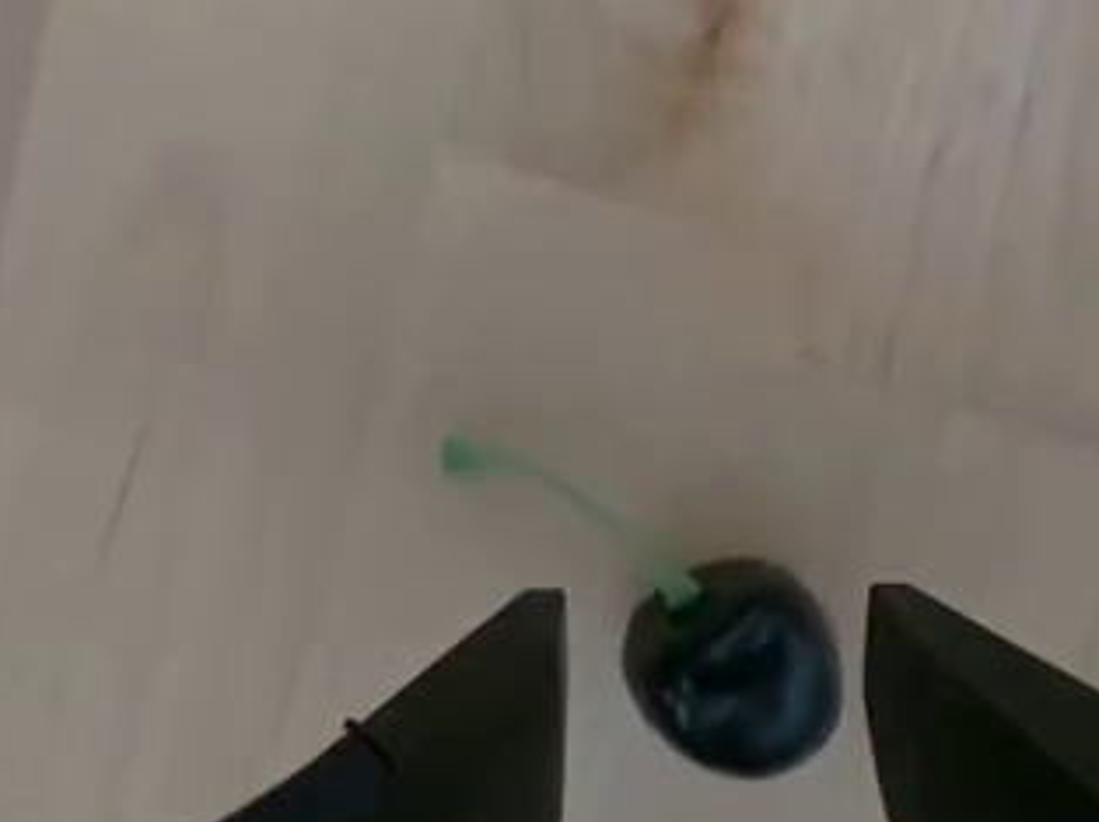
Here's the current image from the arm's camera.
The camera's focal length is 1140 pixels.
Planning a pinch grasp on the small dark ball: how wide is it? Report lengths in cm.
2.2 centimeters
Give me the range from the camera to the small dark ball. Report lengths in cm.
12.0 centimeters
